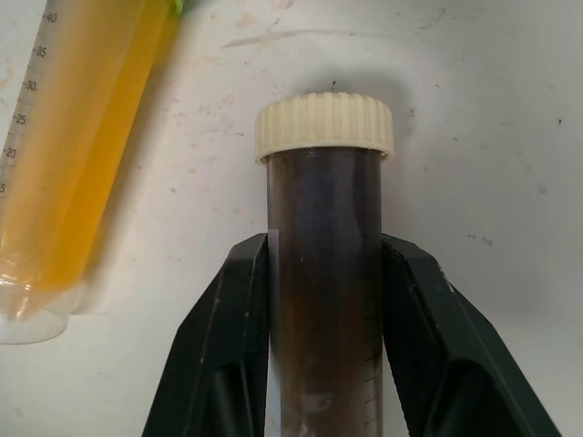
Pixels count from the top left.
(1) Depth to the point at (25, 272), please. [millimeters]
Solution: 99
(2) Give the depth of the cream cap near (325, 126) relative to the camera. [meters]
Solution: 0.077
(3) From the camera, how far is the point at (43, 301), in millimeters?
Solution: 105
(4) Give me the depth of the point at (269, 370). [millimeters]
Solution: 85
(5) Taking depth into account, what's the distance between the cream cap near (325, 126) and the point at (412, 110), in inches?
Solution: 1.5
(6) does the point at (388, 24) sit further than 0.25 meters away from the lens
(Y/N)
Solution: N
